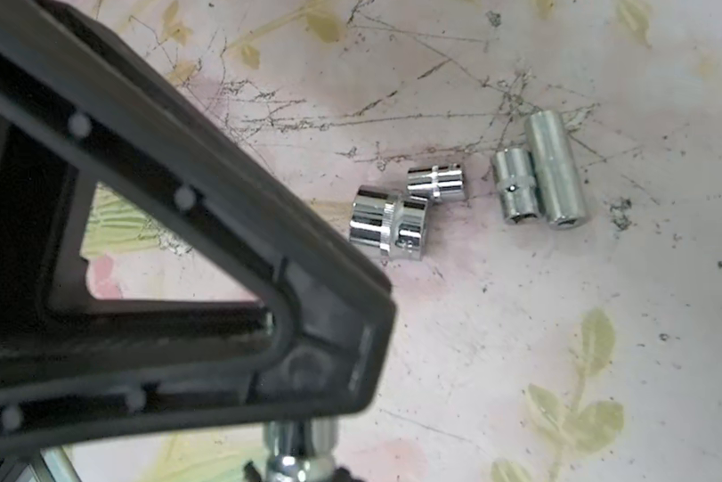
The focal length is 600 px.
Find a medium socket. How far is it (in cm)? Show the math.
Location: (549, 142)
Opposite edges: (542, 112), (568, 227)
Size in pixels = √((568 − 542)² + (227 − 112)²) = 118 px
Real size ≈ 5.0 cm
Depth = focal length × real size / size in pixels = 600 × 5.0 / 118 = 25.4 cm
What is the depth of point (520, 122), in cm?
28.8
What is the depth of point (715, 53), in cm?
26.0
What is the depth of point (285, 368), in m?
0.08
